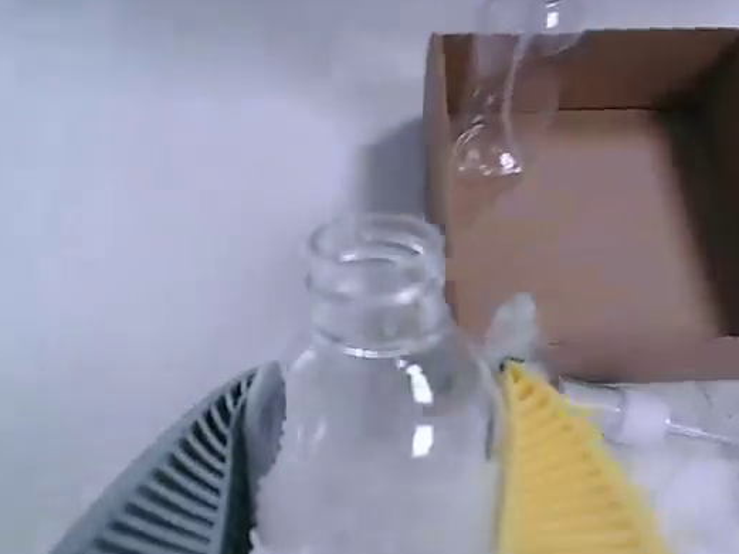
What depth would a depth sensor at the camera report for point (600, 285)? approximately 29.0 centimetres
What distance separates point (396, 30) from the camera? approximately 38.3 centimetres
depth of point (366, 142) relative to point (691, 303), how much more approximately 5.4 centimetres
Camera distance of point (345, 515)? approximately 12.2 centimetres
